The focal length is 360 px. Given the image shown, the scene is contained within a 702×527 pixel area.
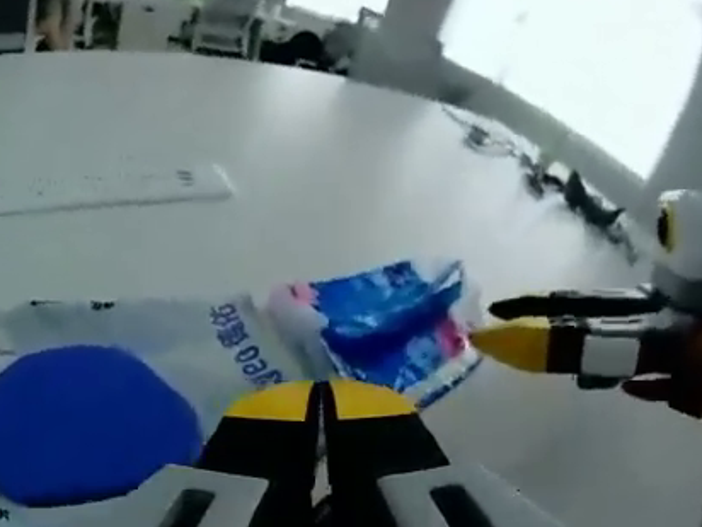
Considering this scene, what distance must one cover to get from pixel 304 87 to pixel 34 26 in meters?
1.86

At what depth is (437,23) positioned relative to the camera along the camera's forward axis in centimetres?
215.6

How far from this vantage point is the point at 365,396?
10.7 cm

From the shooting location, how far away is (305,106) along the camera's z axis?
0.58m

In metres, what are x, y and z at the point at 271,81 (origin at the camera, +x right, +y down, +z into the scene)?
(-0.156, -0.370, 0.656)

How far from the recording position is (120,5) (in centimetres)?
173.4

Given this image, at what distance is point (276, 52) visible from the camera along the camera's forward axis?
203.5 centimetres

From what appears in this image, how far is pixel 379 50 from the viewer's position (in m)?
1.10

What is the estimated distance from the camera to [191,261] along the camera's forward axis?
226 millimetres

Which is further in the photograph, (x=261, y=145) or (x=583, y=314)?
(x=261, y=145)

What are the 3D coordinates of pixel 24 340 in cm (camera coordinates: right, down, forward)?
(-15.7, 4.4, 12.0)

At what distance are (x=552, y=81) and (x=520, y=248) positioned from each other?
6.334ft

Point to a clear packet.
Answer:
(79, 422)

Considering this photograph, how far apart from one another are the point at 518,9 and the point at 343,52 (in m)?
1.28

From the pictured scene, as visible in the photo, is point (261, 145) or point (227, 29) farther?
point (227, 29)

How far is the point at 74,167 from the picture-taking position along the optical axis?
24.3 centimetres

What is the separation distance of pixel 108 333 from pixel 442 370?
0.20 meters

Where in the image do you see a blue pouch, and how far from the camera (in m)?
[385, 319], 0.207 m

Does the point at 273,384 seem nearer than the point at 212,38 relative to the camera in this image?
Yes
